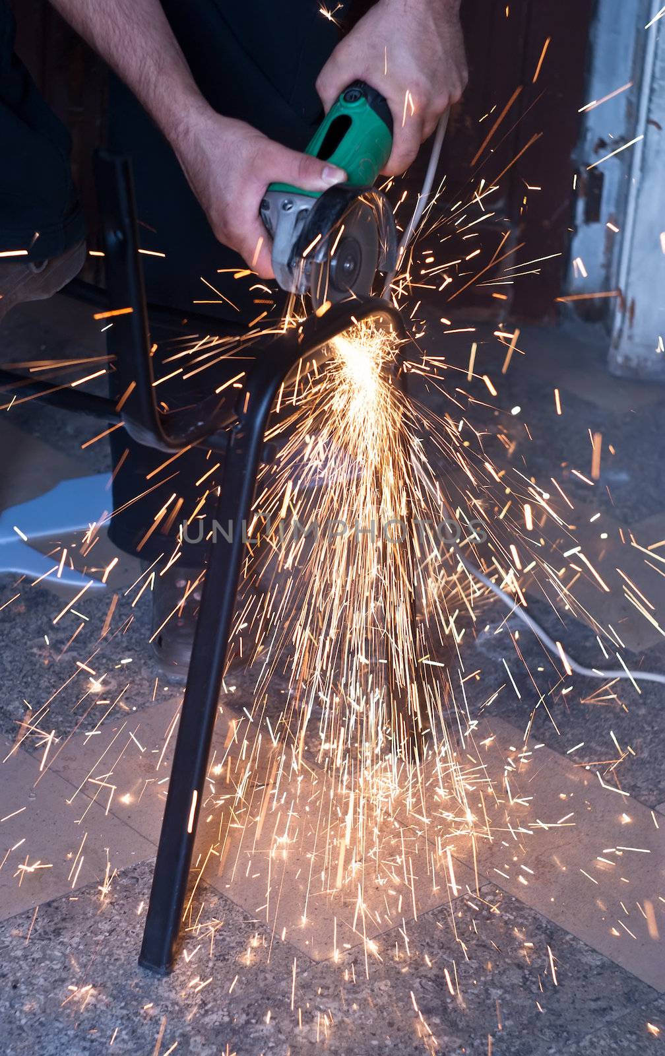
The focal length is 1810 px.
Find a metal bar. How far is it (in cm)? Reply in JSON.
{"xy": [202, 707], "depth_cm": 163.0}
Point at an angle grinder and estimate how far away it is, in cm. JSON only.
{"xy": [339, 214], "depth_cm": 166.0}
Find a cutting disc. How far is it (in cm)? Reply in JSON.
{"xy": [346, 258], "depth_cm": 172.5}
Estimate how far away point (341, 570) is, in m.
2.319
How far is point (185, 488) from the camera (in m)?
2.228
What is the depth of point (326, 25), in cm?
203.6
